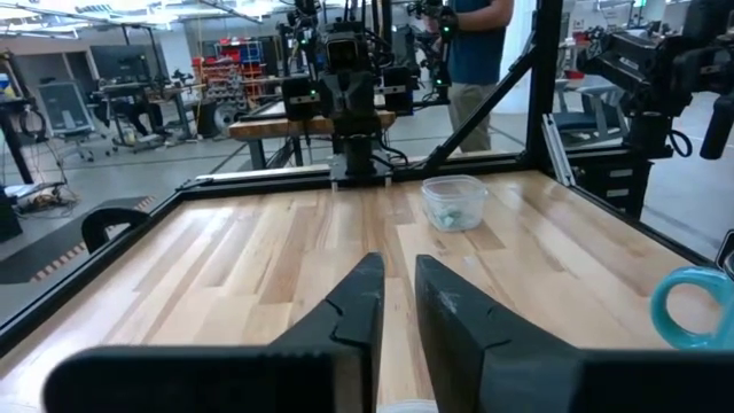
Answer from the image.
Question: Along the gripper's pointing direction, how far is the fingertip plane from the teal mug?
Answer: 5.0 inches.

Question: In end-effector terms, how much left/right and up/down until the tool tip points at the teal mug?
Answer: Right 8.9 inches; down 3.0 inches.

